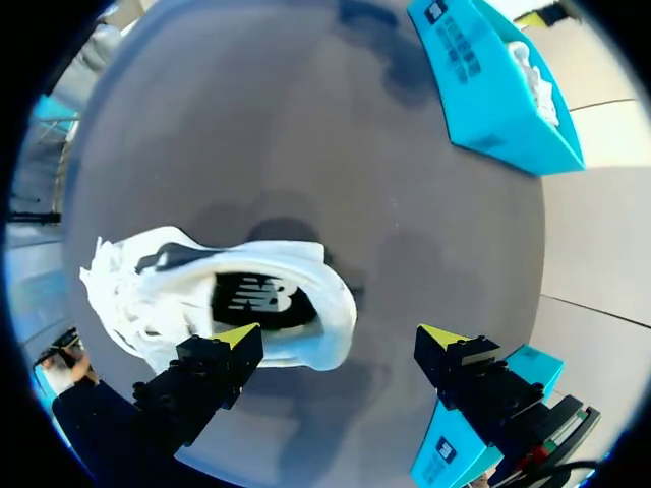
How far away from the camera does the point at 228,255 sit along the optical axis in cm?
11.6

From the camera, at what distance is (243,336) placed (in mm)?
85

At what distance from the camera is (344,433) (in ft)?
0.798

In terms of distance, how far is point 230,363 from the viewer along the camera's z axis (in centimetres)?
6.8

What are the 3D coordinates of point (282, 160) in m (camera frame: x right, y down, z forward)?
(-0.057, -0.090, 0.194)

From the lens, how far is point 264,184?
0.193 meters

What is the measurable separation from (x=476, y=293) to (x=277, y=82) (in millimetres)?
388

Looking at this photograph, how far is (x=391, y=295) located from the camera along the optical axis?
9.22 inches

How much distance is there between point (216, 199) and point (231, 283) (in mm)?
87

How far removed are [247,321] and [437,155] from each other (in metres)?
0.283

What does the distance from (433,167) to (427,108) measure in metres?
0.090

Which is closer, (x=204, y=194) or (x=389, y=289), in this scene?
(x=204, y=194)

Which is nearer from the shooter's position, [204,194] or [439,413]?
[204,194]

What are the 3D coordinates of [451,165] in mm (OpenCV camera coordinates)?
(148, -113, 240)

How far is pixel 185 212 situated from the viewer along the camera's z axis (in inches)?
6.90

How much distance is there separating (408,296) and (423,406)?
0.734 feet

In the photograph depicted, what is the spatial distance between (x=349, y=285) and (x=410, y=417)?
10.98 inches

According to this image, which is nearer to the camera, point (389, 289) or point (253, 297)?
point (253, 297)

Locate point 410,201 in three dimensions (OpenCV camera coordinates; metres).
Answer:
(0.080, -0.055, 0.230)

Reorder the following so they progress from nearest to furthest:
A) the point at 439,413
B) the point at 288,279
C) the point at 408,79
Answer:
1. the point at 288,279
2. the point at 408,79
3. the point at 439,413

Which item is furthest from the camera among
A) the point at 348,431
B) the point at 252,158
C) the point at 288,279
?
the point at 348,431

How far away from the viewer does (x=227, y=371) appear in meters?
0.064

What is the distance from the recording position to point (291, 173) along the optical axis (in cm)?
19.8
